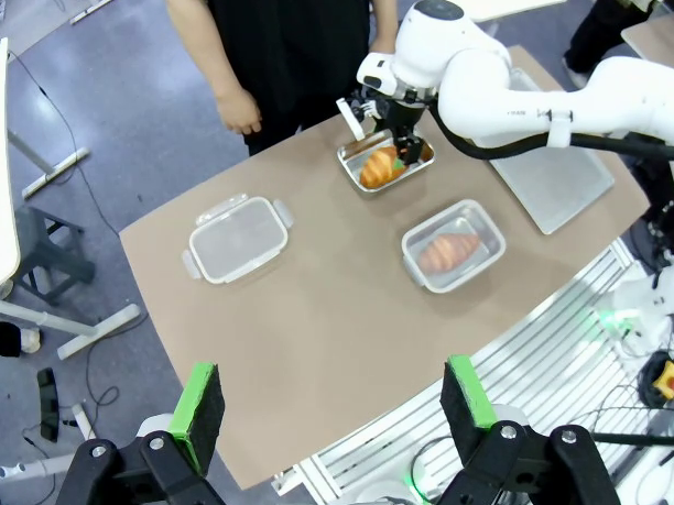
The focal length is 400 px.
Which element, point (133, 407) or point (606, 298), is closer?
point (606, 298)

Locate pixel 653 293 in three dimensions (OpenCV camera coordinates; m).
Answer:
(0.749, 0.092, 0.730)

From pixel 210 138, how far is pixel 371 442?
1.637 meters

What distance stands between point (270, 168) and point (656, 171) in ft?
7.590

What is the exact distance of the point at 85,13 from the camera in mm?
2294

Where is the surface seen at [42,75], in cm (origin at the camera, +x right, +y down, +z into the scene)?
(-209.4, -127.9, 209.2)

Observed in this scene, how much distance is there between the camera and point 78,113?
6.444 feet

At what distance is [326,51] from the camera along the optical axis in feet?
2.528

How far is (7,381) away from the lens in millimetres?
1476

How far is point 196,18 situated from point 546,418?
3.769 feet

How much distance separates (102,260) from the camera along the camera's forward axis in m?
1.691

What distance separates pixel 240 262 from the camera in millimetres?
774

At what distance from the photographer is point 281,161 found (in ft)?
2.797

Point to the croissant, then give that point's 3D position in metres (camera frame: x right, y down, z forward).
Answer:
(382, 166), at (0.093, -0.175, 0.799)

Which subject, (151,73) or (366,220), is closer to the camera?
(366,220)

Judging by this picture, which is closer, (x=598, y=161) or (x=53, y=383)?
(x=598, y=161)

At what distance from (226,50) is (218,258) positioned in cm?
43.9

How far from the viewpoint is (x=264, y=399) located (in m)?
0.699
